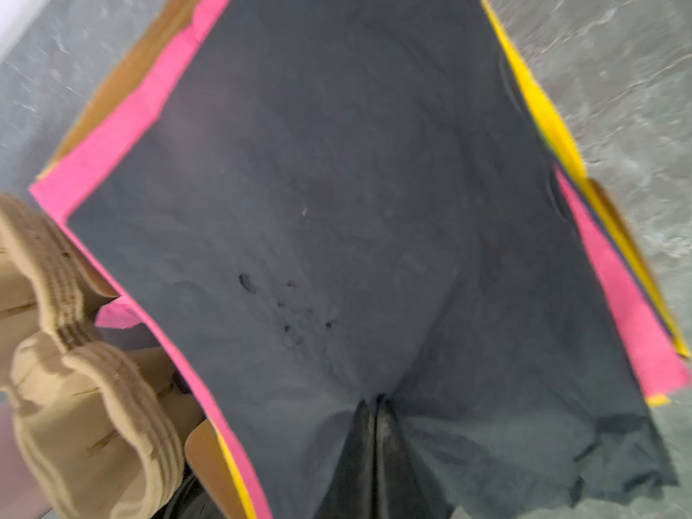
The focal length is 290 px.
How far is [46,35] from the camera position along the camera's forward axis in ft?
0.76

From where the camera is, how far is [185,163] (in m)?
0.12

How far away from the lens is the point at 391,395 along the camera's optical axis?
0.13 m

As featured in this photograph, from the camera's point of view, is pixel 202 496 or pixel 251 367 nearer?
pixel 251 367

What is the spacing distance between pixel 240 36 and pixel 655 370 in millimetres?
177

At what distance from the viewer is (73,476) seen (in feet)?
0.69

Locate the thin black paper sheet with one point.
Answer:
(334, 226)

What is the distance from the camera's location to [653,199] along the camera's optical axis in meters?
0.12

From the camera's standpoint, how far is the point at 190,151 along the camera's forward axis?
0.405 feet

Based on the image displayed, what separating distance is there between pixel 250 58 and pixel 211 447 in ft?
0.57

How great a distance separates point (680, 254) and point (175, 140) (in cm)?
22.7

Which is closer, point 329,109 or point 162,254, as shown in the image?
point 329,109

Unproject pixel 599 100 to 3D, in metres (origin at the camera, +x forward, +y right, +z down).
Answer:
(0.123, 0.116, -0.068)

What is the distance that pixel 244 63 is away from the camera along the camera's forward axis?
115mm

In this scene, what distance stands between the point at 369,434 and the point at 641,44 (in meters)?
0.18

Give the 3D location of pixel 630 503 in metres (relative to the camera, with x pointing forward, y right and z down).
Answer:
(0.145, 0.151, 0.121)

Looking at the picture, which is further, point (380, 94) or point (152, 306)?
point (152, 306)

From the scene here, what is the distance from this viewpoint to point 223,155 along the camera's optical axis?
12.2cm
